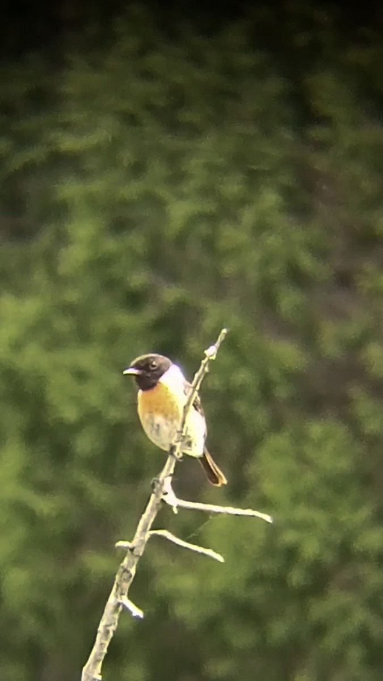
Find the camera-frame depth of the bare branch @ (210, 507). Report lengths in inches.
From the viewpoint of this photo, the bare branch @ (210, 507) is 33.8 in away.
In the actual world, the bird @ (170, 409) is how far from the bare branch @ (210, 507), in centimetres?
A string stretched from the bird @ (170, 409) to the bare branch @ (210, 507) would measure 11.8 cm.
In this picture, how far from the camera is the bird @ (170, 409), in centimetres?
The camera is separated from the bird @ (170, 409) by 95.1 cm.
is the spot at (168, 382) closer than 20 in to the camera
No.
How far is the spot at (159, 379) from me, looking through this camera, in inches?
The spot at (159, 379) is at a depth of 38.0 in.
